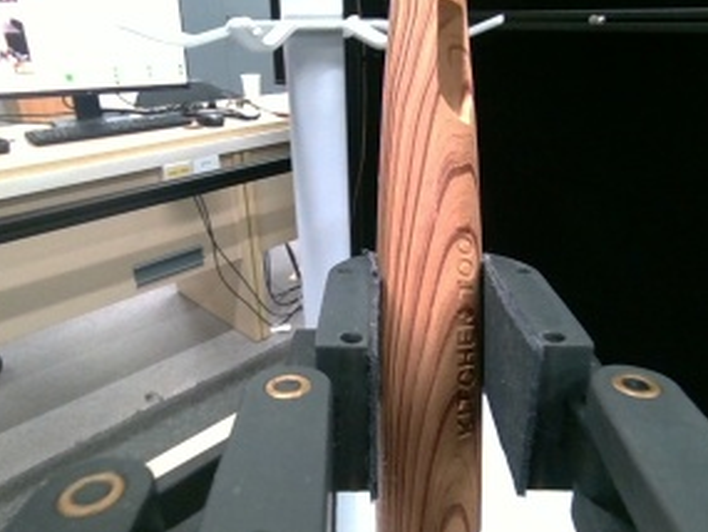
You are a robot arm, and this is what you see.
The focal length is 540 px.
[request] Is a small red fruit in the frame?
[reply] no
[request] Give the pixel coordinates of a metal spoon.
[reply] not in frame
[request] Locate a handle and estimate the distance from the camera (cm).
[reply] (x=426, y=282), 9.7cm
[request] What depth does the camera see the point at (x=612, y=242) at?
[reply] 119.6cm
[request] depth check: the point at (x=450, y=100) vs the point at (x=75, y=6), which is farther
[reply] the point at (x=75, y=6)
